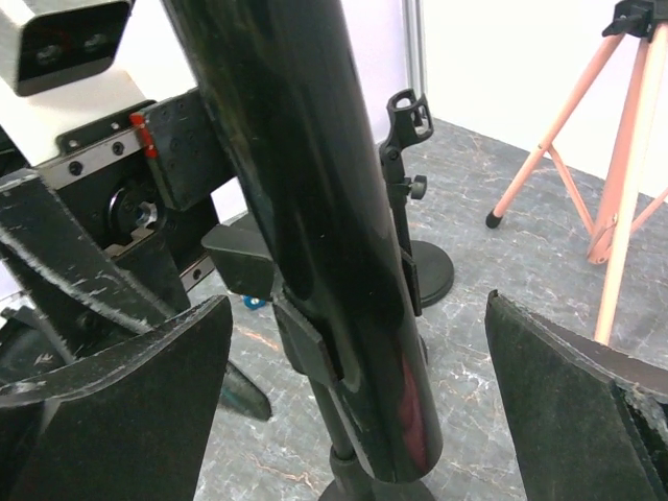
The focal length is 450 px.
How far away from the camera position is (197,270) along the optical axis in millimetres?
248

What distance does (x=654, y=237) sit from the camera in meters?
0.546

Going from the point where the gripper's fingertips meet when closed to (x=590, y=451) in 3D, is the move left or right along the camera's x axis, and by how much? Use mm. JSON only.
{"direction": "right", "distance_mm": 38}

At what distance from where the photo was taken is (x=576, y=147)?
0.703 m

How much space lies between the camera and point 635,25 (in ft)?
1.104

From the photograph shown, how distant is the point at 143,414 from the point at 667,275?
589 mm

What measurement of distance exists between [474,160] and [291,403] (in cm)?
51.0

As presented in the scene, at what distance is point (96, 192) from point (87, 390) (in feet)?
0.451

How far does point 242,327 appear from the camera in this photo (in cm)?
56.3

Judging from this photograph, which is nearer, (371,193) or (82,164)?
(371,193)

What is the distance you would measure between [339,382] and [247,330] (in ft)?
1.434

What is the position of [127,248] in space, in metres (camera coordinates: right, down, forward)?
(-0.090, -0.001, 0.203)

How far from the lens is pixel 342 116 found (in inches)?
3.87

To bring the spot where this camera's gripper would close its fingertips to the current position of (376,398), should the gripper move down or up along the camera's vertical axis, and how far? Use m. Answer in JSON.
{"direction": "down", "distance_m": 0.029}

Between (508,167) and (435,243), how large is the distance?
8.75 inches

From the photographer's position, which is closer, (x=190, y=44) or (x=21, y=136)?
(x=190, y=44)

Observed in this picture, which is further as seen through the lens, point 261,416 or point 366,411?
point 261,416

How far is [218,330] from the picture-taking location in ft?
0.449

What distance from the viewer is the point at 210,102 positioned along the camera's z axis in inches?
3.91

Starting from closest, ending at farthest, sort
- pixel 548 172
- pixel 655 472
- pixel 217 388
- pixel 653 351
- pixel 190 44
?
1. pixel 655 472
2. pixel 190 44
3. pixel 217 388
4. pixel 653 351
5. pixel 548 172

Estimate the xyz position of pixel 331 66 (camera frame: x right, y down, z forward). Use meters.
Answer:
(0.000, -0.038, 0.093)

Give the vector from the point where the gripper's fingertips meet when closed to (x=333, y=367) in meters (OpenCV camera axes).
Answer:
(-0.008, 0.018, -0.014)

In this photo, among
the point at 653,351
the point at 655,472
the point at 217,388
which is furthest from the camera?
the point at 653,351

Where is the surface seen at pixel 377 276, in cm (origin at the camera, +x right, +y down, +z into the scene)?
(1.2, 0.7, 11.9)

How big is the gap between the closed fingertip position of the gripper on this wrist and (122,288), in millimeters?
86

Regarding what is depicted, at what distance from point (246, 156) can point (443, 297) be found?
0.467 meters

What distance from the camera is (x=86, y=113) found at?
0.189 meters
